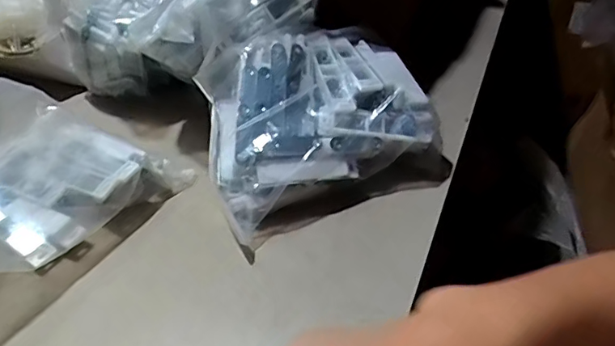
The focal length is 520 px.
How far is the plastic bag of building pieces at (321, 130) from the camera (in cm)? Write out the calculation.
Endpoints: (211, 176), (422, 89)
True span ≈ 19.5 cm
Span in pixels = √((422 − 211)² + (176 − 89)²) = 228 px
Depth = focal length × true span ÷ span in pixels = 520 × 19.5 ÷ 228 = 44.5 cm
